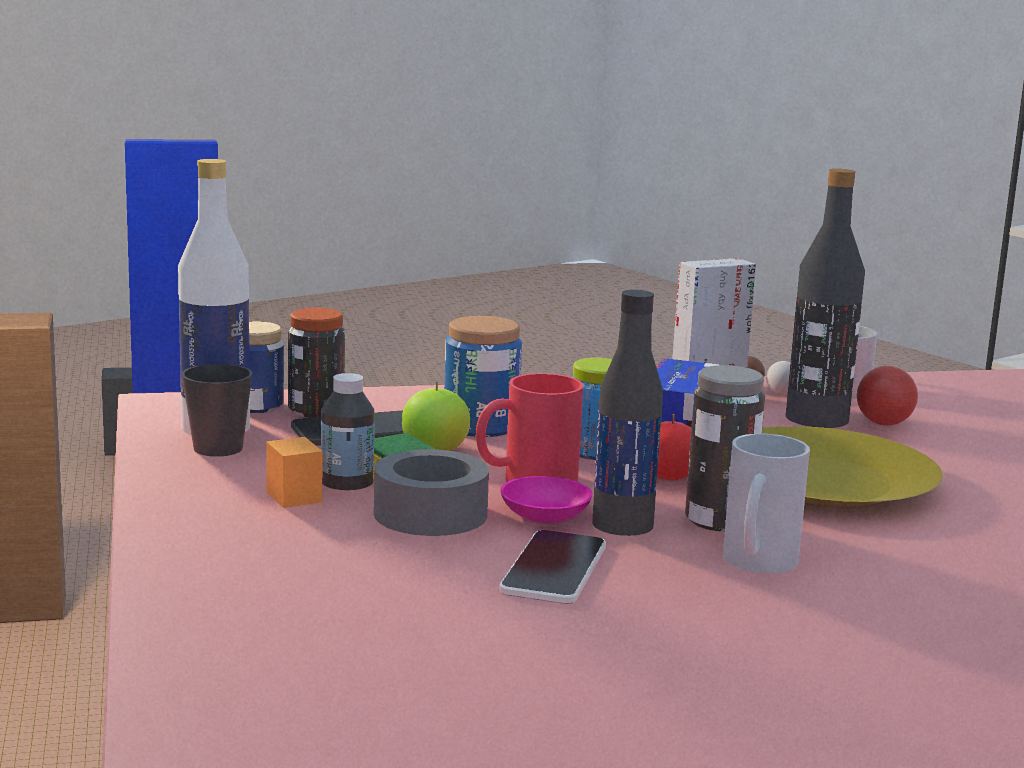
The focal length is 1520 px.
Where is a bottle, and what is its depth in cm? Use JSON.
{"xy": [827, 316], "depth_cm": 177.1}
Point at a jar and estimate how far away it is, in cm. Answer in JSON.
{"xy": [714, 435], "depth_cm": 144.7}
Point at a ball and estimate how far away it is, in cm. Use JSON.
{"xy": [779, 377], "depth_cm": 191.3}
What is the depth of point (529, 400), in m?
1.53
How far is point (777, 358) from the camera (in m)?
5.13
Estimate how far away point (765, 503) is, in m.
1.36
